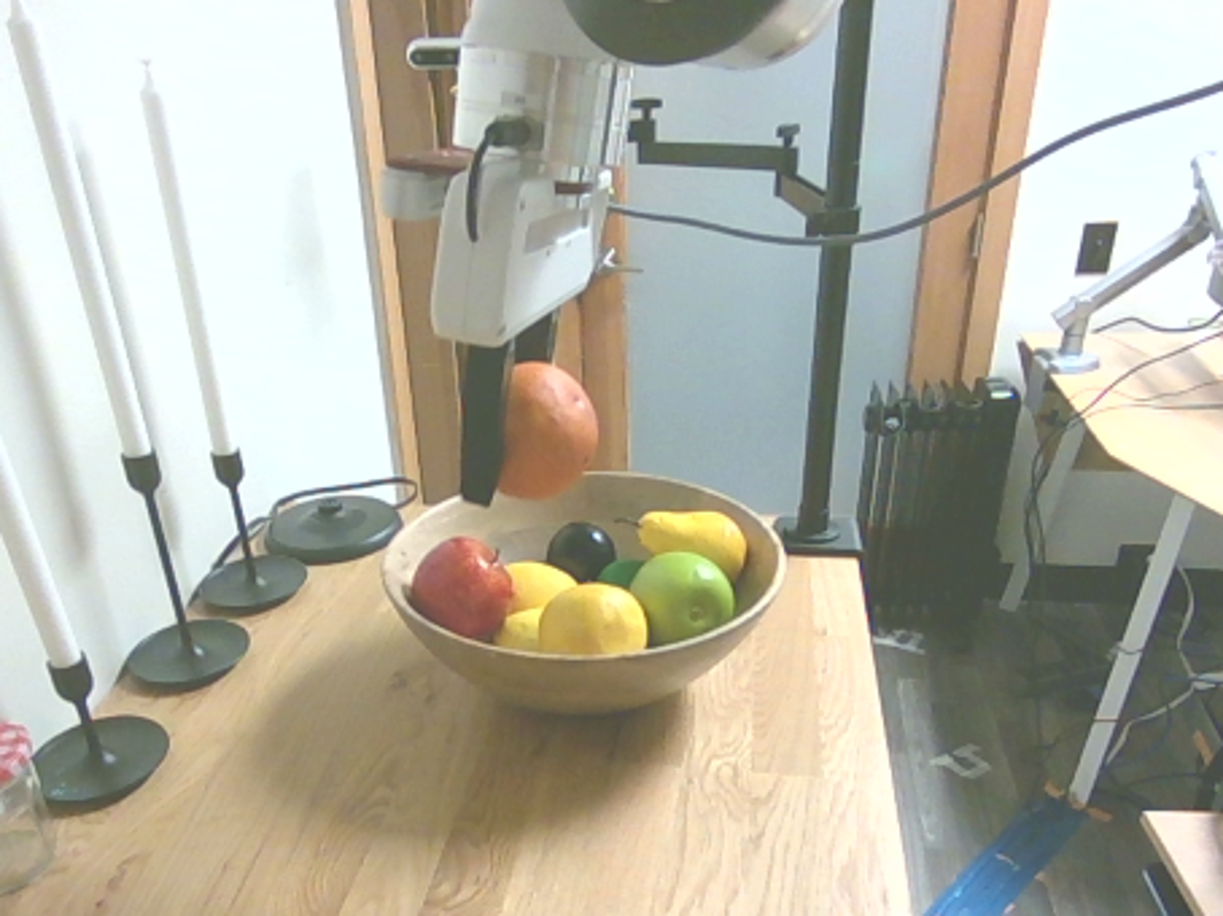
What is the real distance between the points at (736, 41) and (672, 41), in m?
0.02
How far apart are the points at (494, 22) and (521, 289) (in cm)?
11.7
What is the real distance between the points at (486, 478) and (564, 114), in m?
0.18
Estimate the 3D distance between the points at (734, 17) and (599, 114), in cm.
12.5
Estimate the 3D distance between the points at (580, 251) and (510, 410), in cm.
11.6
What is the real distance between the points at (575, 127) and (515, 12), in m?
0.05
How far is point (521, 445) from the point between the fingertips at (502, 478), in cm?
3.3
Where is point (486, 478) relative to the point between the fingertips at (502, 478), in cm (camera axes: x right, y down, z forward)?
-0.9, 0.5, -4.2
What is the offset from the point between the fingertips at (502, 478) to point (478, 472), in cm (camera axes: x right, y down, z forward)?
-1.3, 0.2, -4.3
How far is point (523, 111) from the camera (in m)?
0.48
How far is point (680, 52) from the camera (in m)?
0.39
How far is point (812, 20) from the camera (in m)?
0.44
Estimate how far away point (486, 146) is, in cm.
44.5
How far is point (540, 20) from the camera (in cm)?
46.7
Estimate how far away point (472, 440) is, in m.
0.56
